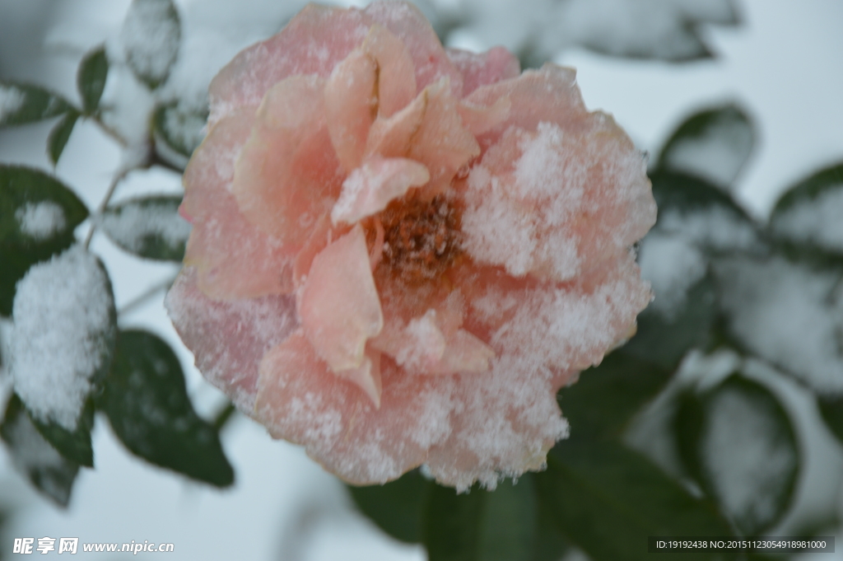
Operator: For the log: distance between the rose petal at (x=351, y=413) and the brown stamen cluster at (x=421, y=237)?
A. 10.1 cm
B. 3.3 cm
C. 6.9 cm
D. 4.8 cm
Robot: B.
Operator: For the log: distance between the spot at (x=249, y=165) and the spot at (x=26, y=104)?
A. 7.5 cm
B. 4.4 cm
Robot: A.
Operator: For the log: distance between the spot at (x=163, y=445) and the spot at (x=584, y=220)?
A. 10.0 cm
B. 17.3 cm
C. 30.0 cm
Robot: A.
